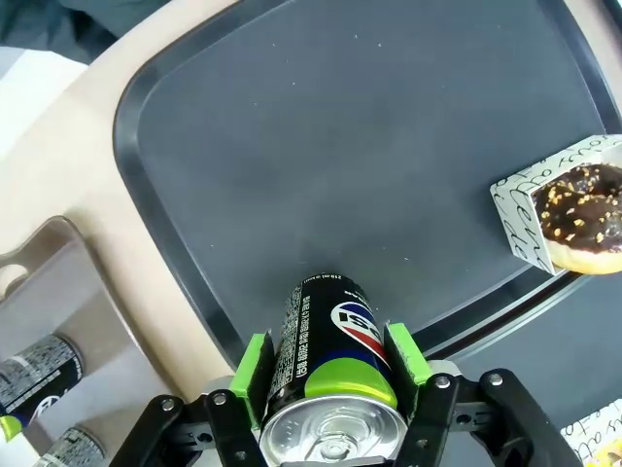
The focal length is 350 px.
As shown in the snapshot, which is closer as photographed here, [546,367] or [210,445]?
[210,445]

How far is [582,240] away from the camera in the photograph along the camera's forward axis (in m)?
0.136

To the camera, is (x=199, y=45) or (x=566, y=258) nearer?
(x=566, y=258)

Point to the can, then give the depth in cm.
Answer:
(330,336), 12.5 cm

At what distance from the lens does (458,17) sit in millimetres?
186

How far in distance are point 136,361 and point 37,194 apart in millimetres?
168

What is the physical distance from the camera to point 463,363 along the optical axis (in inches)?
9.41

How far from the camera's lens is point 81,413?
275 mm

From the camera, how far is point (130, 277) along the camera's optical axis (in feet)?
0.787

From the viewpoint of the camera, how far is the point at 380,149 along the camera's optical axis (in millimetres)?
210

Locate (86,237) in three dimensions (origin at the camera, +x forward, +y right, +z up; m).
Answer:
(0.235, -0.183, 0.011)

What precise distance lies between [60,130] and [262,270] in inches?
8.02

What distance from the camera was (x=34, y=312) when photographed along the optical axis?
252 millimetres

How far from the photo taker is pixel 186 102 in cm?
20.9

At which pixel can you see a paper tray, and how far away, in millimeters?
(522,221), 182 millimeters

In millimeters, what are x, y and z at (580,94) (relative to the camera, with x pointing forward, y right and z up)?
(189, 195, 116)

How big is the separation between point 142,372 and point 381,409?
23.3 cm

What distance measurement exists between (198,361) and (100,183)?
0.155 m
